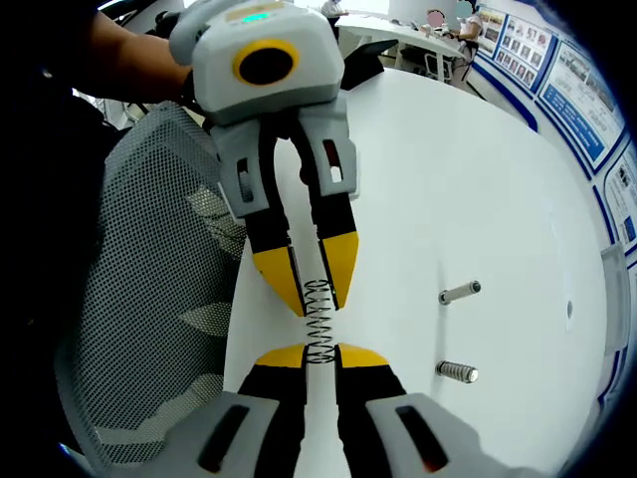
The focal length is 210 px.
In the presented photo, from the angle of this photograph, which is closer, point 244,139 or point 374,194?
point 244,139

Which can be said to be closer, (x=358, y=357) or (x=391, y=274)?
(x=358, y=357)

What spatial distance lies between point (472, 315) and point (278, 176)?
0.295 m

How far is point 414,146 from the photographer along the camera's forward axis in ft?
0.936

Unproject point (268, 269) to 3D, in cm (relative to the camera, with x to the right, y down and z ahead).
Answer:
(-3.1, 1.3, 11.7)

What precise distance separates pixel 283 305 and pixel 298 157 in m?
0.194

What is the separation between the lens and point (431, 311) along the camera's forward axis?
0.193m

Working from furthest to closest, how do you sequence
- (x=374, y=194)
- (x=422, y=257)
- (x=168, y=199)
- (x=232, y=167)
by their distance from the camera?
(x=374, y=194) → (x=422, y=257) → (x=168, y=199) → (x=232, y=167)

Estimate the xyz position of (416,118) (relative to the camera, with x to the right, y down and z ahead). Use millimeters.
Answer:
(183, -249, 322)

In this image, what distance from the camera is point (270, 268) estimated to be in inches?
4.61

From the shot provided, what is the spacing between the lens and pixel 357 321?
0.192 metres

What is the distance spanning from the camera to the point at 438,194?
249 millimetres

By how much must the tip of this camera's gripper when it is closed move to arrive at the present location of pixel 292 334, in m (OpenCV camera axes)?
(-0.033, 0.022, 0.061)

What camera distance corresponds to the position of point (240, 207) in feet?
0.362

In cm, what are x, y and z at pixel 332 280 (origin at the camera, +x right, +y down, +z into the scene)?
(0.6, 1.9, 12.0)

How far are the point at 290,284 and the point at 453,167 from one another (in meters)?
0.312

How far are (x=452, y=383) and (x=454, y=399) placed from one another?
2.3 cm

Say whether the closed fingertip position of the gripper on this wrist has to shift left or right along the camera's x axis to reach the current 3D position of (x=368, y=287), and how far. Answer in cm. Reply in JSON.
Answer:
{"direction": "right", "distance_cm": 4.3}

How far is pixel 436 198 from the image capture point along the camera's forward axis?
0.247m

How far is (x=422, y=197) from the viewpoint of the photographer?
0.247 meters

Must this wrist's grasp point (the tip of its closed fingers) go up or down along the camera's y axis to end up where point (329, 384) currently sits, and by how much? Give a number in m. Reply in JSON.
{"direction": "down", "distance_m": 0.069}

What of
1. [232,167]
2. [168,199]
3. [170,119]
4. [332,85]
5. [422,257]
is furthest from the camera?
[422,257]

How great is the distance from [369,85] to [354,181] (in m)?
0.438

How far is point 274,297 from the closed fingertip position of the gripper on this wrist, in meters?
0.092

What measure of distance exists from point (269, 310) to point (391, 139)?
0.298 metres

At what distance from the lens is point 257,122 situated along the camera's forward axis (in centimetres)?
10.3
